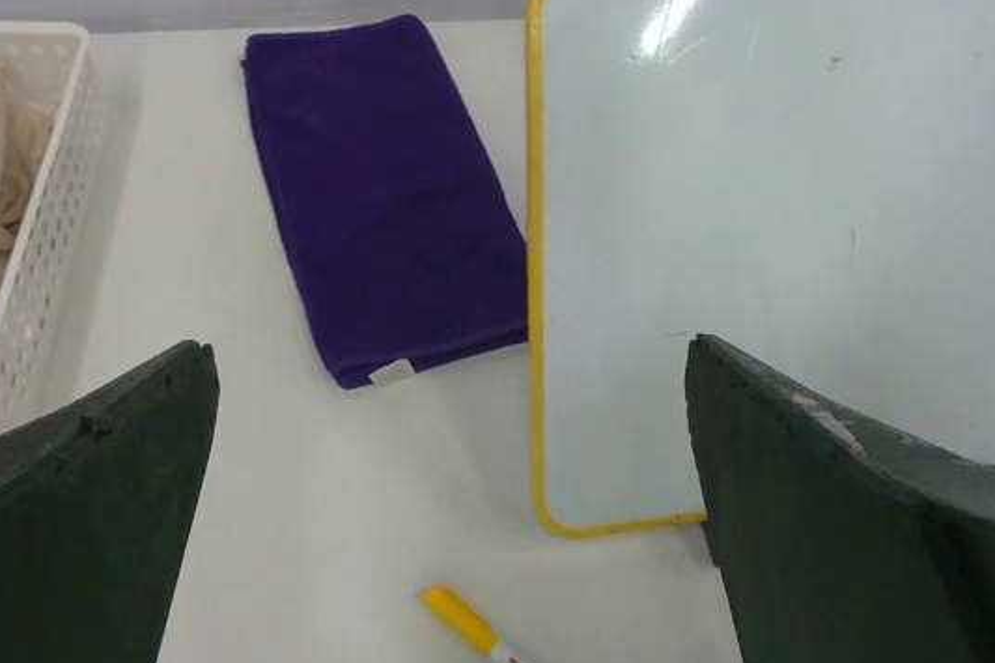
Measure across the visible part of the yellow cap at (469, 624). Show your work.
Physical size ~ 4.2 cm
Edges: (427, 588), (494, 646)
Size in pixels = sqrt((494 - 427)**2 + (646 - 588)**2) = 89 px
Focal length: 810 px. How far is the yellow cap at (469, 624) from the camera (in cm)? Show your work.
Distance = focal length * physical size / size in pixels = 810 * 4.2 / 89 = 38.2 cm
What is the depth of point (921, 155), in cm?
36.8
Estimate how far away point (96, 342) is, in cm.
48.0
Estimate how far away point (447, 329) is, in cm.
48.4
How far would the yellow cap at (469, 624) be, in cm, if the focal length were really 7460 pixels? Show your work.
Distance = focal length * physical size / size in pixels = 7460 * 4.2 / 89 = 352.0 cm
